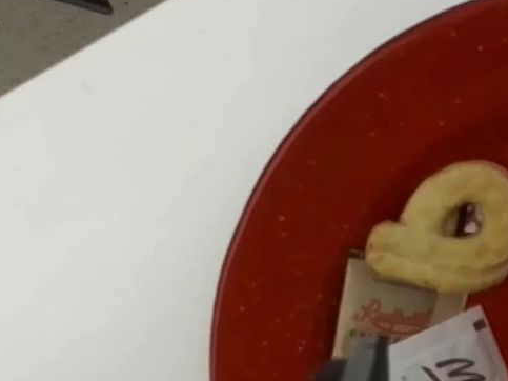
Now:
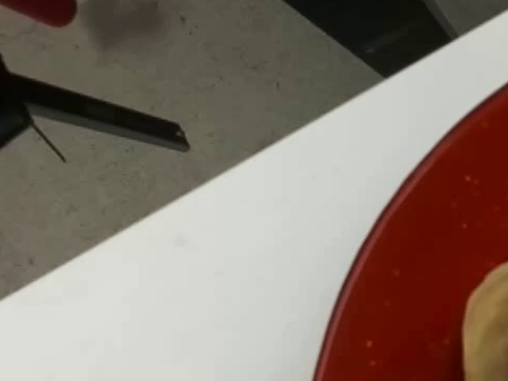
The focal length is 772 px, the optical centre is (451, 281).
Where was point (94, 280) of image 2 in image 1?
[11, 120]
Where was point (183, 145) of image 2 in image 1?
[107, 9]
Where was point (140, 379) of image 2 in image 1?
[57, 208]
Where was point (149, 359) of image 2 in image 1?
[64, 191]
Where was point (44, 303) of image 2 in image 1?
out of view
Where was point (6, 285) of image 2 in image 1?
out of view
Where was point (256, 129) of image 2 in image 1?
hidden
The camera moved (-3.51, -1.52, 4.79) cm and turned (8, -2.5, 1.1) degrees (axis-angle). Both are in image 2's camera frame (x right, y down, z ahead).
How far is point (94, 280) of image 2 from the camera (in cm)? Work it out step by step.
Same point in image 1: (11, 120)
Lens distortion: small
Corrected for the turn = (11, 120) rotated by (-8, 2.5, -1.1) degrees = (60, 240)
Shift in y = 240 - 280 = -40 px
Pixels from centre = 240 - 281 = -41 px
Depth = (focal length × move down - pixels from centre × move ahead) / shift = (772 × (-1.52) - (-41) × 4.79) / (-40) = (-1173.44 - (-196.39)) / (-40) = -977.05 / (-40) = 24.4 cm
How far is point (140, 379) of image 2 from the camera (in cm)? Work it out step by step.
Same point in image 1: (57, 208)
Lens distortion: small
Corrected for the turn = (57, 208) rotated by (-8, 2.5, -1.1) degrees = (99, 324)
Shift in y = 324 - 379 = -55 px
Pixels from centre = 324 - 281 = 43 px
Depth = (focal length × move down - pixels from centre × move ahead) / shift = (772 × (-1.52) - 43 × 4.79) / (-55) = (-1173.44 - 205.97) / (-55) = -1379.41 / (-55) = 25.1 cm
